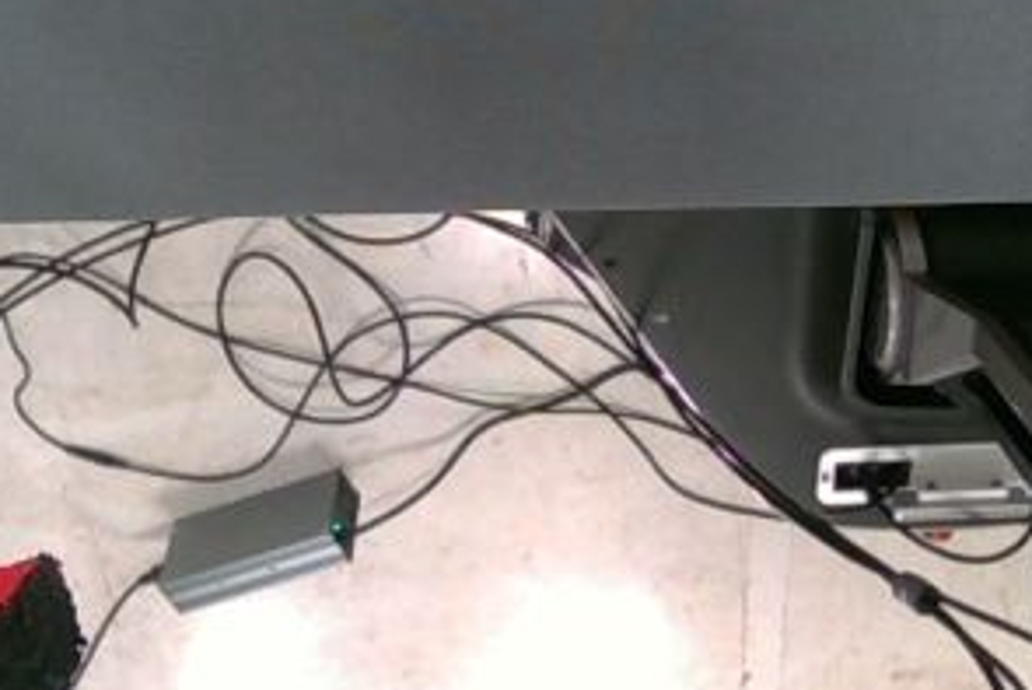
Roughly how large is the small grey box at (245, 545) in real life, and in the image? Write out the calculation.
Actual size ≈ 22.0 cm
Edge pixels: (162, 572), (359, 509)
Apparent size = √((359 - 162)² + (572 - 509)²) = 207 px
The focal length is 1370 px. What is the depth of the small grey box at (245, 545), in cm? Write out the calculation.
Depth = focal length · actual size / apparent size = 1370 · 22.0 / 207 = 145.6 cm
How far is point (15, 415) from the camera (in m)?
1.410
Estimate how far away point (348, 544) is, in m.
1.415
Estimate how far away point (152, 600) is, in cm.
157.5
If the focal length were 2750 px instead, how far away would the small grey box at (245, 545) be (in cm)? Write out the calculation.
Depth = focal length · actual size / apparent size = 2750 · 22.0 / 207 = 292.3 cm
